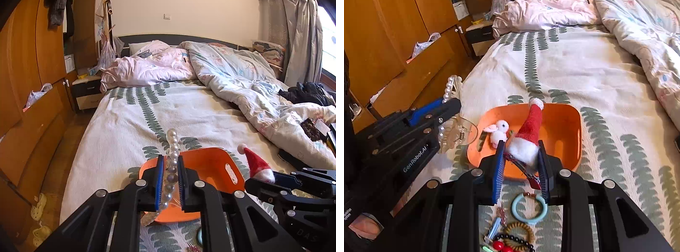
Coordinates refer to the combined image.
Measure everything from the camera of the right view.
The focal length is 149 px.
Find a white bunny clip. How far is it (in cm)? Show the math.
Pixel: (498, 132)
Edge pixels: (490, 138), (509, 127)
Size in pixels = sqrt((509 - 490)**2 + (138 - 127)**2) = 22 px
Actual size ~ 4.7 cm
Depth = focal length * actual size / size in pixels = 149 * 4.7 / 22 = 31.8 cm
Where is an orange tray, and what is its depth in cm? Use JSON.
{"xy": [567, 126], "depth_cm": 30.0}
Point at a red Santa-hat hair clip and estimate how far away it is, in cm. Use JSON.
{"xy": [530, 133], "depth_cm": 10.8}
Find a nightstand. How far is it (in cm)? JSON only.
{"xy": [479, 35], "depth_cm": 142.9}
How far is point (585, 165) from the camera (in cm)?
23.5
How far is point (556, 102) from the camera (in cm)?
38.2
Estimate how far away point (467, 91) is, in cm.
51.0
